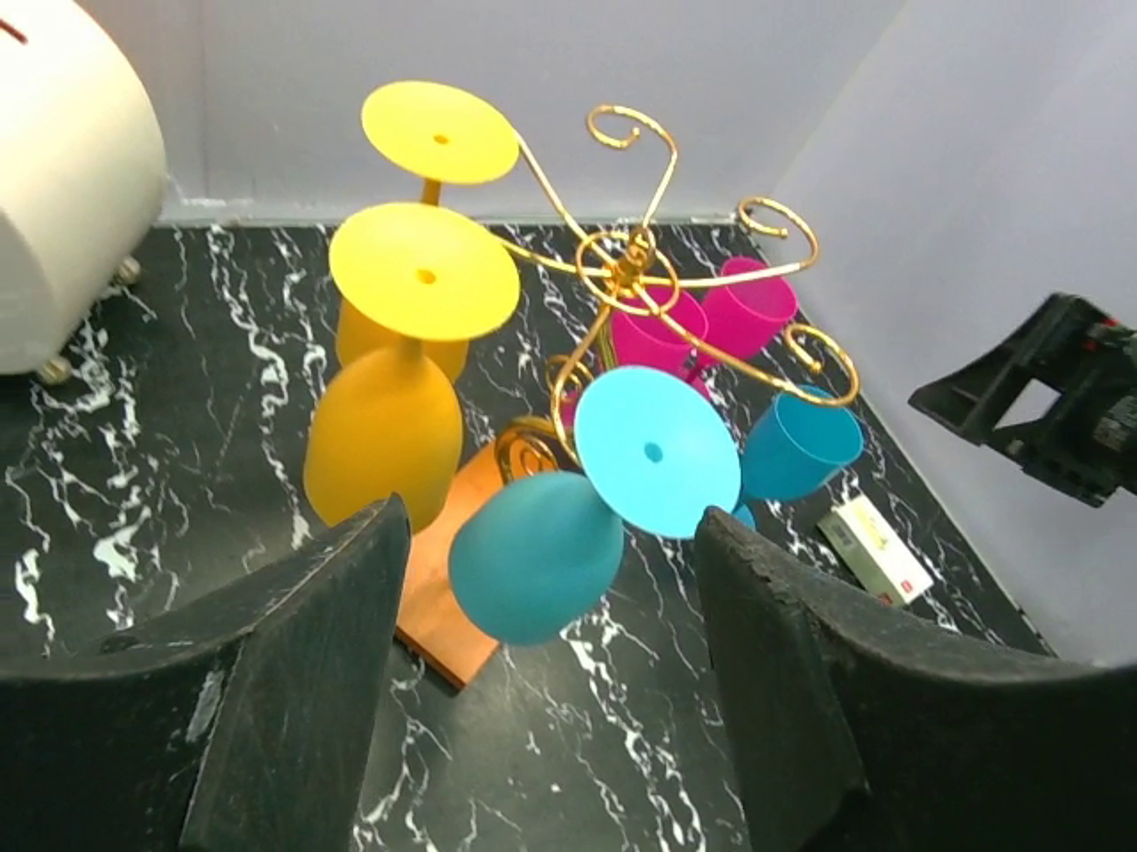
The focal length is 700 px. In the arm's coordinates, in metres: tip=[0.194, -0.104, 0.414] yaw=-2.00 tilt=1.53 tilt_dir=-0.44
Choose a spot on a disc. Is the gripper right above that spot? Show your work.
Disc: pixel (658, 451)
Where the gripper would land: (334, 813)
Offset right in the image ≈ 0.075 m
Offset up in the image ≈ 0.090 m
Image right, in the arm's axes = (cos(yaw), sin(yaw)) = (cos(-2.00), sin(-2.00)) = (-0.416, -0.909)
Image up, in the arm's axes = (-sin(yaw), cos(yaw)) = (0.909, -0.416)
Move = offset right * image right + offset up * image up = 0.075 * (-0.416, -0.909) + 0.090 * (0.909, -0.416) = (0.051, -0.106) m
New position = tip + move = (0.194, -0.104) + (0.051, -0.106) = (0.245, -0.210) m
Distance to move = sqrt(0.051^2 + (-0.106)^2) = 0.118 m
Lined up (within 0.02 m)? 0.118 >= 0.02, so no
